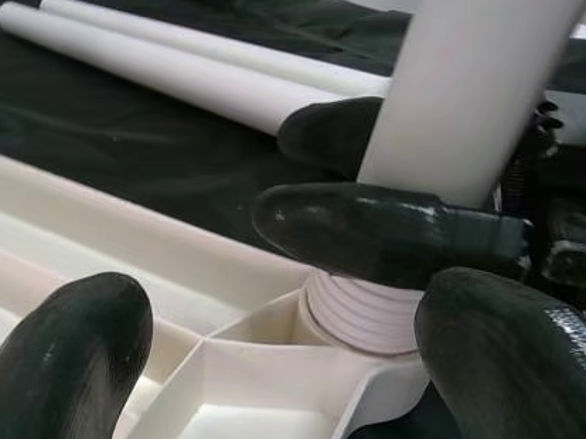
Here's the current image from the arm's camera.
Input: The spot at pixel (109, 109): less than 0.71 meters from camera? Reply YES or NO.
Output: YES.
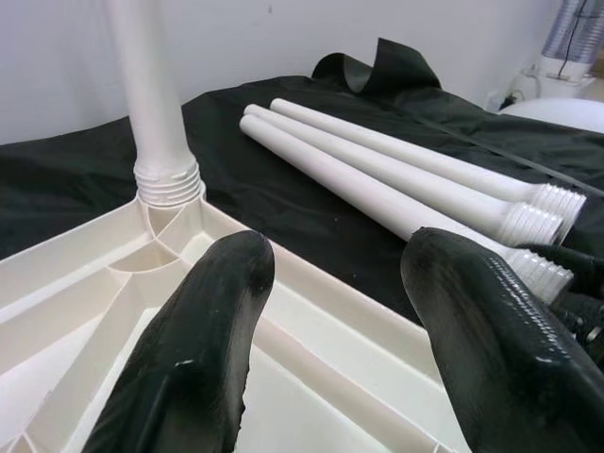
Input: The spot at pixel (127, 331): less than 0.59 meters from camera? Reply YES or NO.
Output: YES.
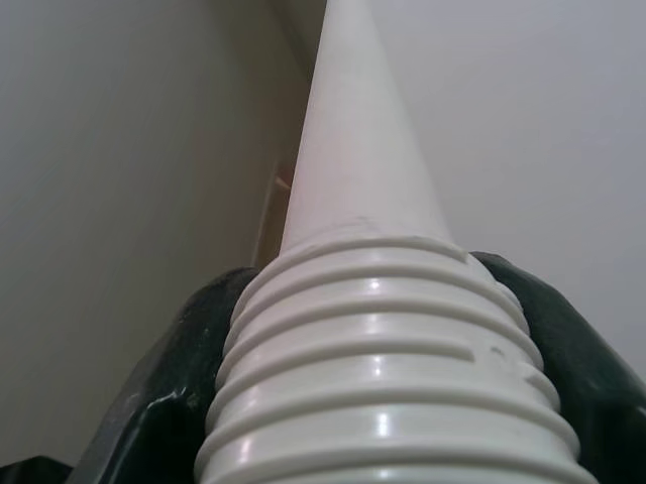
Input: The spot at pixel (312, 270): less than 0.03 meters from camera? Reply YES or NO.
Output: NO.
